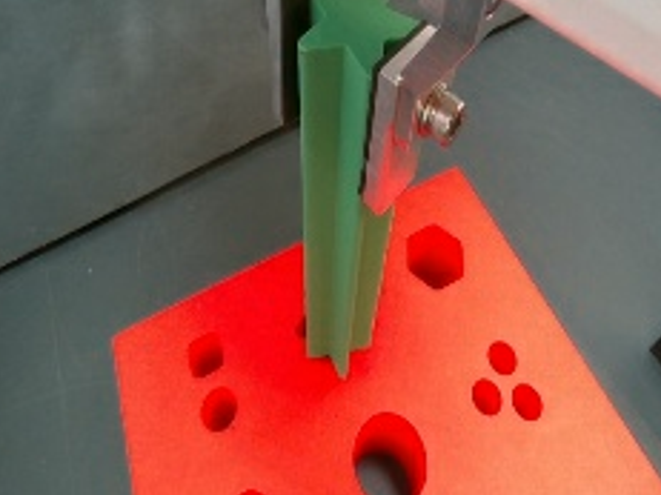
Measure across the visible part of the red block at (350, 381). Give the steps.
Real size ≈ 25.0 cm
Edge pixels: (121, 381), (593, 381)
Size in the image = 593 - 121 = 472 px
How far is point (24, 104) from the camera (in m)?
0.323
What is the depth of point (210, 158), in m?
0.371
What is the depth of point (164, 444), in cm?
22.5
